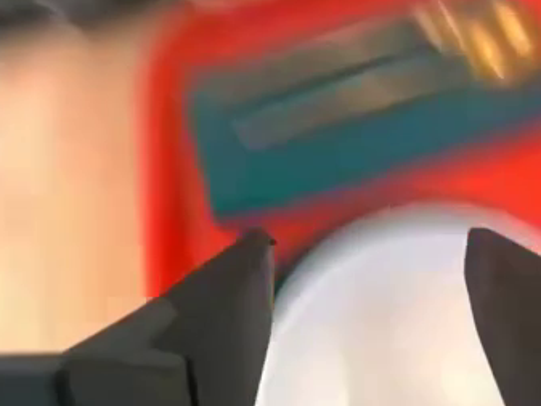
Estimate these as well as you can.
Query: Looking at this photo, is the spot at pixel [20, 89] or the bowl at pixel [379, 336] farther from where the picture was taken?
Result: the spot at pixel [20, 89]
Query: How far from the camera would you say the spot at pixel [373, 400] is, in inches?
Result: 10.1in
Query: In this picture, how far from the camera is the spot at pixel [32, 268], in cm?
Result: 36.8cm
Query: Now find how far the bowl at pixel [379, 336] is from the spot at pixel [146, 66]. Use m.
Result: 0.284m
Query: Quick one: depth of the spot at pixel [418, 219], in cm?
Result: 22.8cm
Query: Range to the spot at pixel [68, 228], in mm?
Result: 374mm
